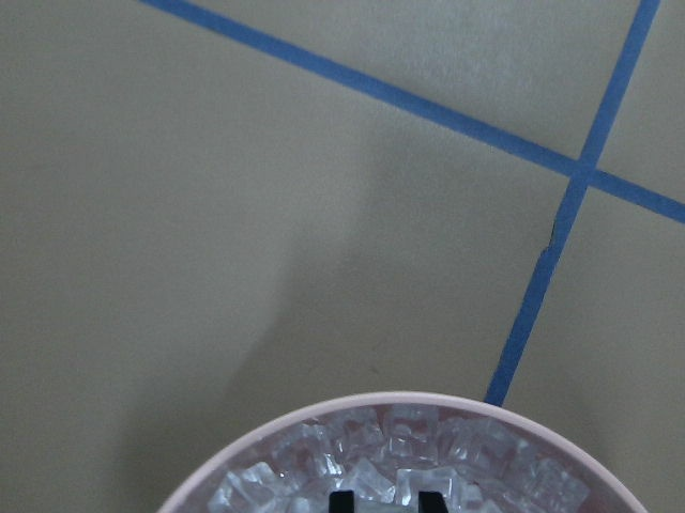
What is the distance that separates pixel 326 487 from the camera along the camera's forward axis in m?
0.21

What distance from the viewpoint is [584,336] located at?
26.1 cm

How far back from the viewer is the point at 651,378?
260 millimetres

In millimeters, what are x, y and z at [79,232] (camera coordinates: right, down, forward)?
(-141, -12, 264)

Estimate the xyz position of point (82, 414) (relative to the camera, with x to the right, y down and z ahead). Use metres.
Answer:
(-0.136, 0.083, 0.258)

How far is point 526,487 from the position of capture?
0.639ft

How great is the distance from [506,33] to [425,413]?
8.12 inches

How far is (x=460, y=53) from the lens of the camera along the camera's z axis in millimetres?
271

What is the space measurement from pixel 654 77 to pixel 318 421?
0.835 feet

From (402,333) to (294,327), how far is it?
0.06 metres

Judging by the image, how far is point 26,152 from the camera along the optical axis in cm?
26.7

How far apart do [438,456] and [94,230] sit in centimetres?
20.6

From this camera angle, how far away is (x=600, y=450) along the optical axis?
257mm

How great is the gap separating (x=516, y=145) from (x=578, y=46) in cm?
6.6

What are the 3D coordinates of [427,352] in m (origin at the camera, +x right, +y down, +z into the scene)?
(0.044, 0.051, 0.260)

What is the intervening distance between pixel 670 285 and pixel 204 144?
10.25 inches

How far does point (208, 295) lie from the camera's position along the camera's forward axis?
26.2 cm

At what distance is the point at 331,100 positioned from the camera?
0.882 feet
